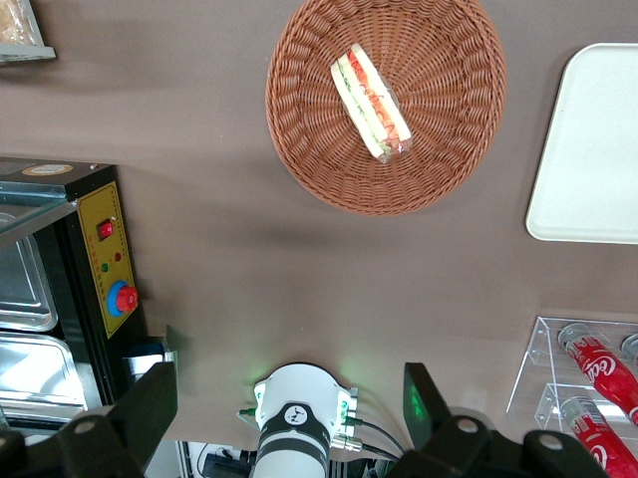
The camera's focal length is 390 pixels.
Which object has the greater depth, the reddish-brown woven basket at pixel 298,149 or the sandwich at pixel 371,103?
the reddish-brown woven basket

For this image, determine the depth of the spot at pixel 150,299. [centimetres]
about 70.3 centimetres

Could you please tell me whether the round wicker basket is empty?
No, it isn't empty.

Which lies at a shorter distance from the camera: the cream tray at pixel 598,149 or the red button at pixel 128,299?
the cream tray

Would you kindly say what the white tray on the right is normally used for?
It is normally used for holding or carrying items such as food.

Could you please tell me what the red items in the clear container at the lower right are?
Coca-Cola bottles

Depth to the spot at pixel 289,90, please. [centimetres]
about 50.5 centimetres

